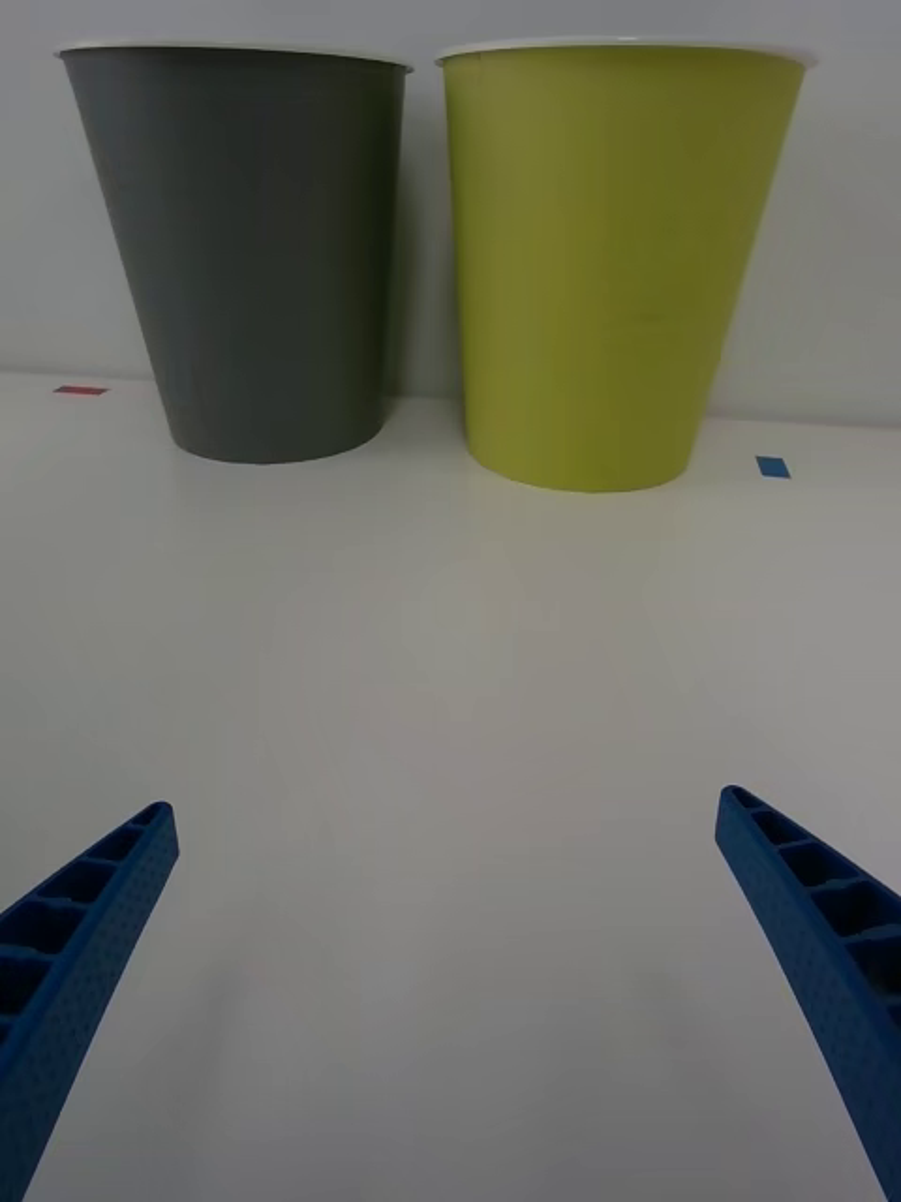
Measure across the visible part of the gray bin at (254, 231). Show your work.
Actual size ~ 23.2 cm
Opposite edges: (213, 458), (234, 47)
Size in the image = sqrt((234 - 213)**2 + (458 - 47)**2) = 412 px
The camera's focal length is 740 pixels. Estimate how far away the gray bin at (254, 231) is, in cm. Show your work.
Distance from the camera = focal length * actual size / size in the image = 740 * 23.2 / 412 = 41.7 cm
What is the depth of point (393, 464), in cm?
50.5
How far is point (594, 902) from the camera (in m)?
0.221
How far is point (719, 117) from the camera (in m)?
0.352
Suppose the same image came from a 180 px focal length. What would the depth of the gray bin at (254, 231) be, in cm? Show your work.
Distance from the camera = focal length * actual size / size in the image = 180 * 23.2 / 412 = 10.1 cm
